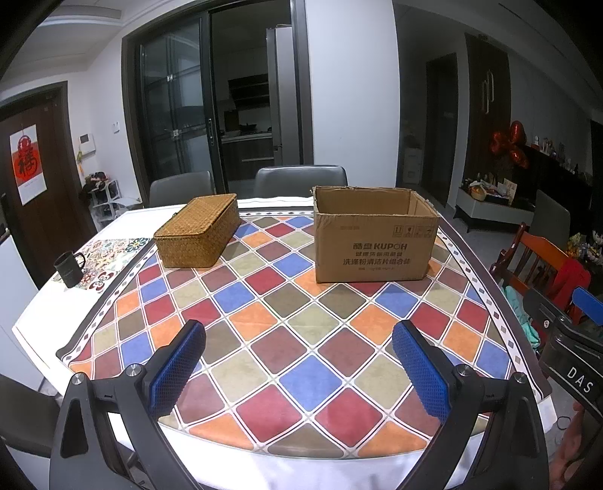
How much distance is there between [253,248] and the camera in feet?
1.912

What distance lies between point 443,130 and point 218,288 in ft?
11.138

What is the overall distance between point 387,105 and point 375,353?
151.4 cm

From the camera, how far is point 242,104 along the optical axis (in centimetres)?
314.7

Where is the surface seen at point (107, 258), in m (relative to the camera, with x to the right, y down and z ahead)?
(-0.651, 0.006, 0.596)

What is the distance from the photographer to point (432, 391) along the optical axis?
0.065 metres

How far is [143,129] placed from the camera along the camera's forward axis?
4.822ft

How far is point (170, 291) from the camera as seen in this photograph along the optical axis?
1.500ft

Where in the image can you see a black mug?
(70,268)

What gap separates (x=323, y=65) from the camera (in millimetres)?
1091

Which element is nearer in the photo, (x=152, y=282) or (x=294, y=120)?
(x=152, y=282)

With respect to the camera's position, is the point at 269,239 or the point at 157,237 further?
the point at 269,239

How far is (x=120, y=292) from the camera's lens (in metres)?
0.455

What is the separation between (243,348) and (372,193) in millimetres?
408

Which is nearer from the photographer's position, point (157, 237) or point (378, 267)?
point (378, 267)

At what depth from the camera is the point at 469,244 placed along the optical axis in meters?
1.838

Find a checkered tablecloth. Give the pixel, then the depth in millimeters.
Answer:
(302,339), 352 millimeters

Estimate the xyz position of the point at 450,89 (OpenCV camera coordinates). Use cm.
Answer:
(192.6, -212.0, 189.3)

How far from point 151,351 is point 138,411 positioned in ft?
1.228

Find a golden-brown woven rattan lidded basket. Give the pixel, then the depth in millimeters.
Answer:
(198, 232), 477 millimeters
